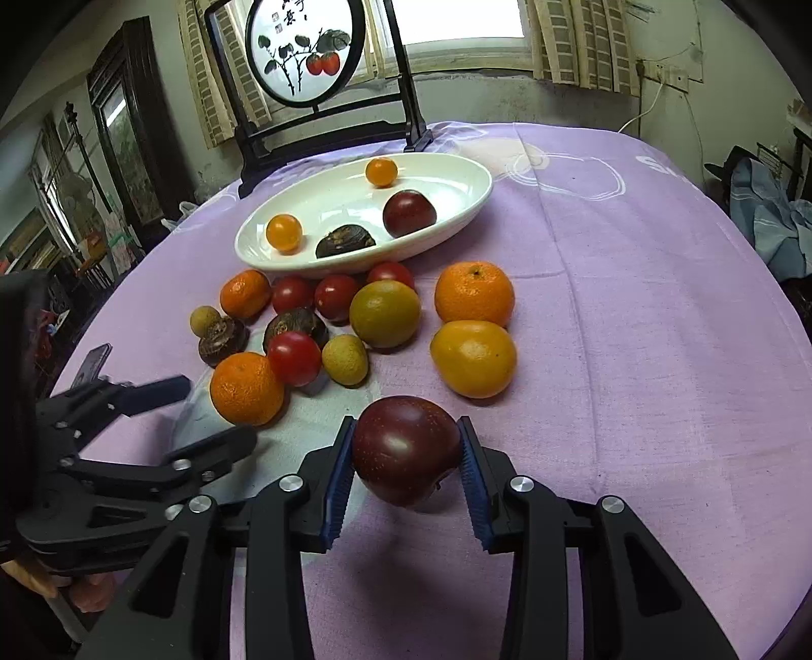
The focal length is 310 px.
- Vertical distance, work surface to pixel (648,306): 0.000 m
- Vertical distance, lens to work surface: 0.135 m
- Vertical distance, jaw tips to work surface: 0.015 m
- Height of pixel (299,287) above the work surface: 0.022 m
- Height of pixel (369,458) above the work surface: 0.046 m
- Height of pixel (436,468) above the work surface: 0.040 m
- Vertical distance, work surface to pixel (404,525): 0.000 m
